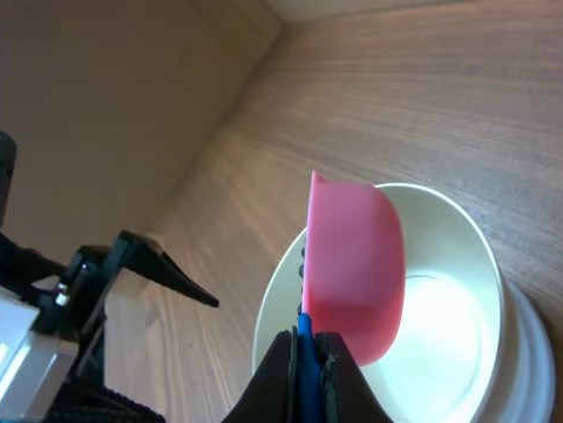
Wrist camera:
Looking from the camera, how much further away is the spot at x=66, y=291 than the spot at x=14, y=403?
From the camera, the spot at x=66, y=291 is more distant than the spot at x=14, y=403 by 2.3in.
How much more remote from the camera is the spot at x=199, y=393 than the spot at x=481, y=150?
Behind the spot at x=481, y=150, at a greater camera distance, sits the spot at x=199, y=393, by 6.2in.
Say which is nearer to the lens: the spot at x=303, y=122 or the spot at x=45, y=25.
Checking the spot at x=303, y=122 against the spot at x=45, y=25, the one with less depth is the spot at x=303, y=122.
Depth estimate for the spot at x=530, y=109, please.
Judging by eye, the spot at x=530, y=109 is 11.5in from the camera.
